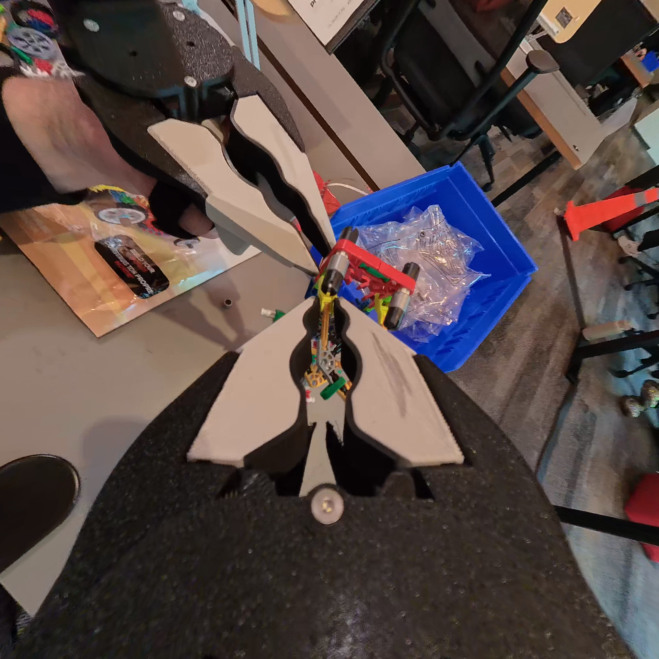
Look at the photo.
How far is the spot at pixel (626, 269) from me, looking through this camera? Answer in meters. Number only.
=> 2.91
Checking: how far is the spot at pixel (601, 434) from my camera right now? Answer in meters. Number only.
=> 1.77
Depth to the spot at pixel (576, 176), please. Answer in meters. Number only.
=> 3.22
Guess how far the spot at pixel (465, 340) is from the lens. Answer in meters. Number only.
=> 0.34
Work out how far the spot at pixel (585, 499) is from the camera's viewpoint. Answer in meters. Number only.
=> 1.51
